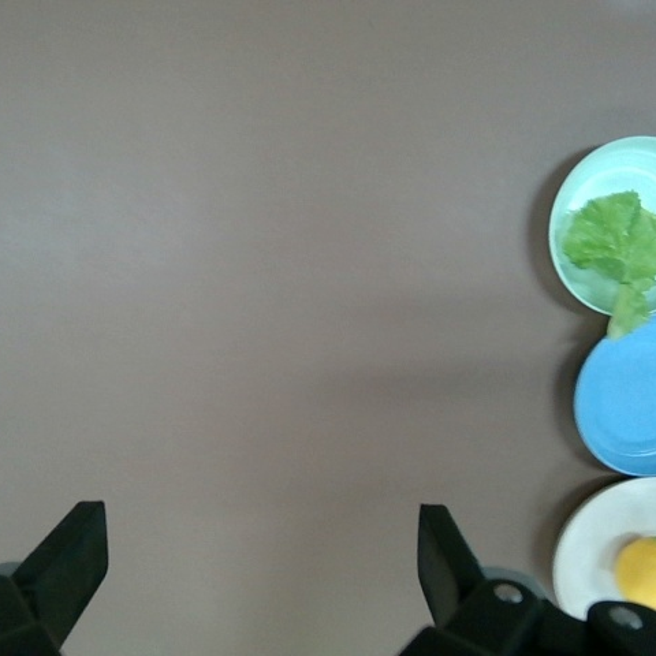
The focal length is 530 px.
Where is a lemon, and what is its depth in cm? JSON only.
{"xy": [648, 570], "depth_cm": 62.8}
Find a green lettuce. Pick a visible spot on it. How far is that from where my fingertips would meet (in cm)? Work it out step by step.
Where the fingertips would meet: at (262, 534), depth ≈ 16.4 cm
Green lettuce: at (617, 239), depth ≈ 59.1 cm
Ahead = object depth − fingertip depth = 59.1 − 16.4 = 42.7 cm
Right of the fingertips ≈ 37.2 cm
Down from the fingertips ≈ -16.8 cm
Distance = √(ahead² + right² + down²) = √(42.7² + 37.2² + (-16.8)²) = 59.1 cm
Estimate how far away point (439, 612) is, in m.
0.13
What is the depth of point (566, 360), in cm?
63.1
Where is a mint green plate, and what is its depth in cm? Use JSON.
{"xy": [653, 167], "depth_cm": 59.4}
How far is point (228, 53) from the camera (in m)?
0.56
